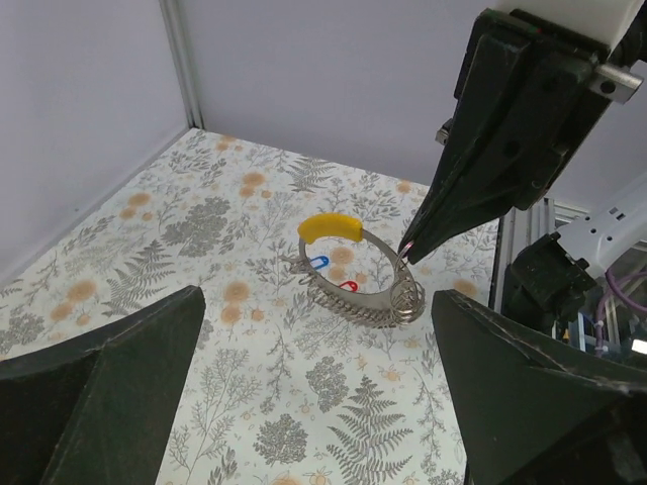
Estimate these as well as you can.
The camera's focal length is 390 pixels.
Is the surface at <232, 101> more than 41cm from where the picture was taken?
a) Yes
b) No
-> a)
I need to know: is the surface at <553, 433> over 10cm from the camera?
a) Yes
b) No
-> b)
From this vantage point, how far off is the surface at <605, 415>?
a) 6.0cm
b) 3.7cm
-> a)
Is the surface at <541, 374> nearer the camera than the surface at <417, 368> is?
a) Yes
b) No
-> a)
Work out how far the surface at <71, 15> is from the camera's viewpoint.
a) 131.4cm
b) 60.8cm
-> b)
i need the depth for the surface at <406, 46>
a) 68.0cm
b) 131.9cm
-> a)
